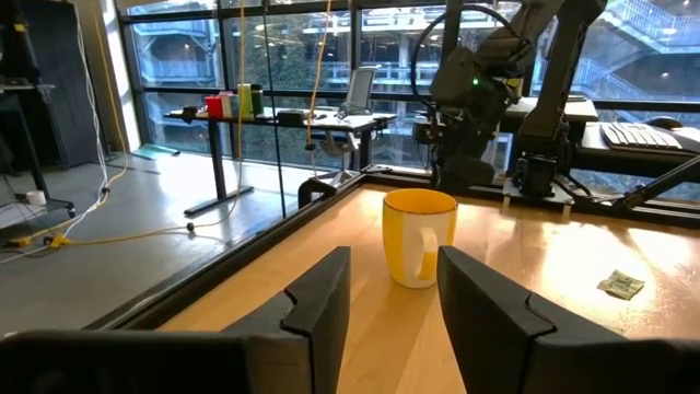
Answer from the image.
Input: would the mug @ 419,215 be more than 20 cm across
Output: no
Input: What is the maximum extent of the mug @ 419,215? Tell me briefly.
Output: Looks like 12.2 cm.
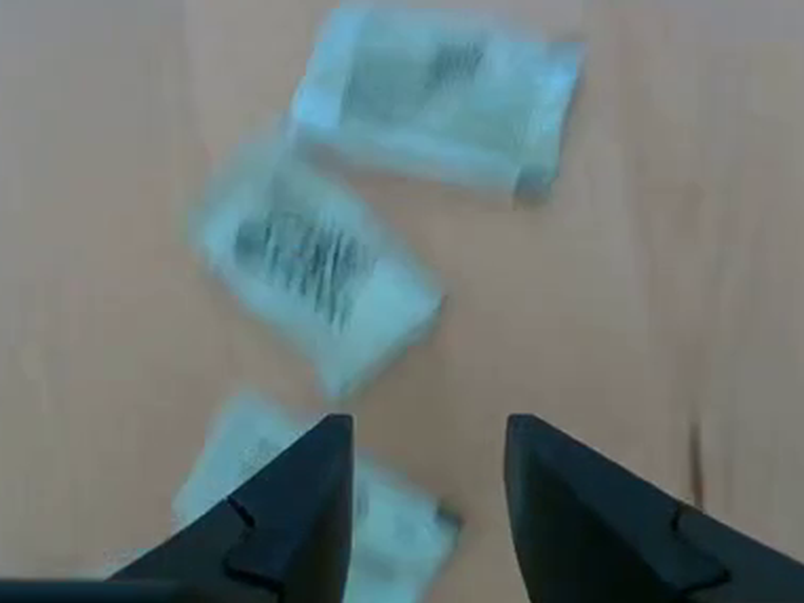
Input: would the green-and-white packet @ 435,91 be more than 2 cm across
Output: yes
Input: What is the maximum extent of the green-and-white packet @ 435,91? Tell me briefly.
Output: Looks like 6.1 cm.
